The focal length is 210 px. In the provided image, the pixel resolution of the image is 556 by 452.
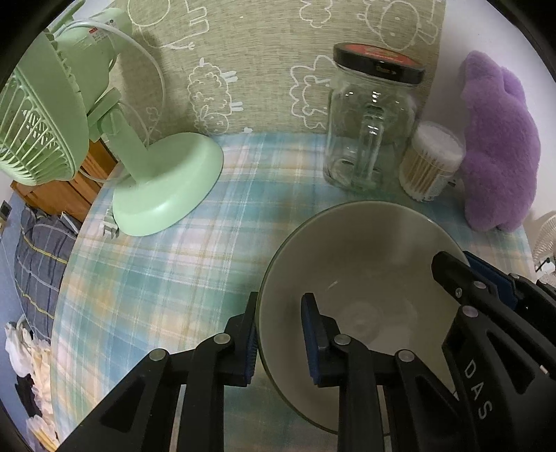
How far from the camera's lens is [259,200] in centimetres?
21.3

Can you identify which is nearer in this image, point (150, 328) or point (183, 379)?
point (183, 379)

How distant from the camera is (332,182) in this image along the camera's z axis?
208mm

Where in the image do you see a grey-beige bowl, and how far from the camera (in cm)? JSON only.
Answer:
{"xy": [365, 257], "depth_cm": 13.2}

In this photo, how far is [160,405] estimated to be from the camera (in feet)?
0.145

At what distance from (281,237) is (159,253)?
12.8cm

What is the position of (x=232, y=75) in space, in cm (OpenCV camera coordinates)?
(-6.0, -20.7, 20.0)

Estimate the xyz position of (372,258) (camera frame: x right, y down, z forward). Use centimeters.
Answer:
(6.1, 1.1, 13.2)

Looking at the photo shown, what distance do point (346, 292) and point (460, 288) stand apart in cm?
7.7

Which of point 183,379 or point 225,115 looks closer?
point 183,379

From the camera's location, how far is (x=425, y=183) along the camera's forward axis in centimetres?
17.3

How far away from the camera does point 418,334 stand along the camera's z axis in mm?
115

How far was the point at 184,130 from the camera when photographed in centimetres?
27.9

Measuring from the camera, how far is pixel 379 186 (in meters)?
0.193

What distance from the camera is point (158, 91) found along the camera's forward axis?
0.693 ft

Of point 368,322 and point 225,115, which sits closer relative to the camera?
point 368,322

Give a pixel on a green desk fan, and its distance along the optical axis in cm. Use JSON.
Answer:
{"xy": [128, 145], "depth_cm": 17.5}

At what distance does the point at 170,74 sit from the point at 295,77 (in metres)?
0.167

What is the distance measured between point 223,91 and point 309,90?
111mm
